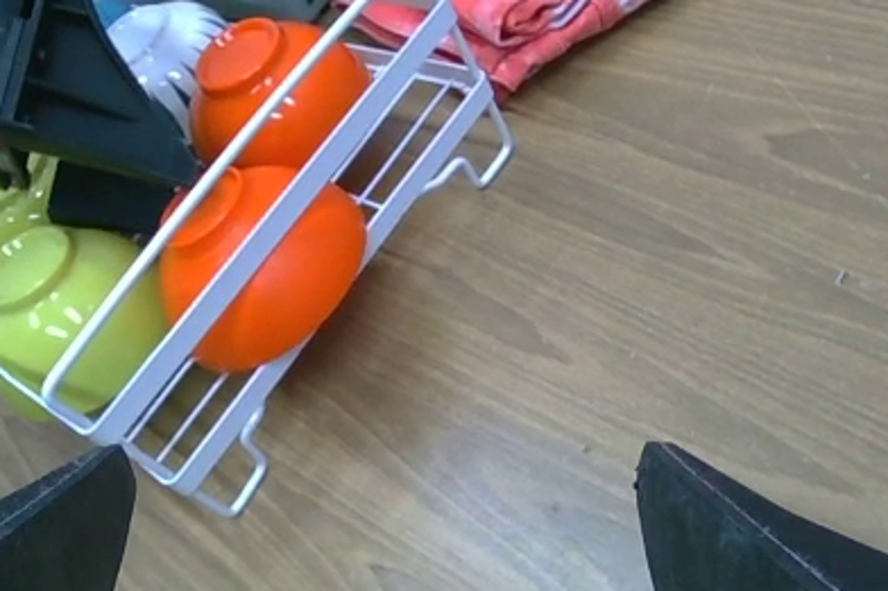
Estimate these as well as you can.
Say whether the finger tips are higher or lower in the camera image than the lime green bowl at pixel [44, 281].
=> lower
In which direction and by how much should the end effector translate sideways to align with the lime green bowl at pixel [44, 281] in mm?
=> left 171 mm
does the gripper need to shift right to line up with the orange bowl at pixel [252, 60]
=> no
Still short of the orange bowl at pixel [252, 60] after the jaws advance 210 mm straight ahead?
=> yes
